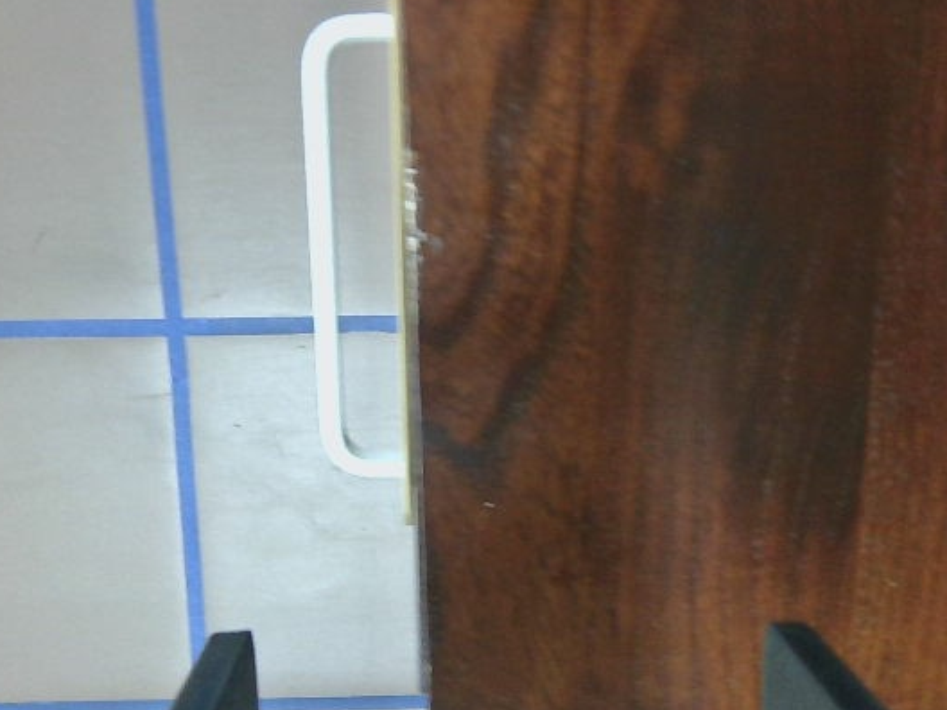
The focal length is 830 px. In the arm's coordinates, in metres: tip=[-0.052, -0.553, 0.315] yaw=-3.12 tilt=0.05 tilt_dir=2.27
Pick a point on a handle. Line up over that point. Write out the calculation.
Handle: pixel (345, 450)
Going straight down, the gripper lands at: (469, 473)
Offset right in the image ≈ -0.044 m
Offset up in the image ≈ -0.004 m
Image right, in the arm's axes = (cos(yaw), sin(yaw)) = (cos(-3.12), sin(-3.12)) = (-1.000, -0.022)
Image up, in the arm's axes = (-sin(yaw), cos(yaw)) = (0.022, -1.000)
Move = offset right × image right + offset up × image up = -0.044 × (-1.000, -0.022) + (-0.004) × (0.022, -1.000) = (0.044, 0.005) m
Target = tip + move = (-0.052, -0.553) + (0.044, 0.005) = (-0.008, -0.548) m
Distance to move = √(0.044² + 0.005²) = 0.044 m
Already lined up (within 0.02 m)? 0.044 ≥ 0.02, so no
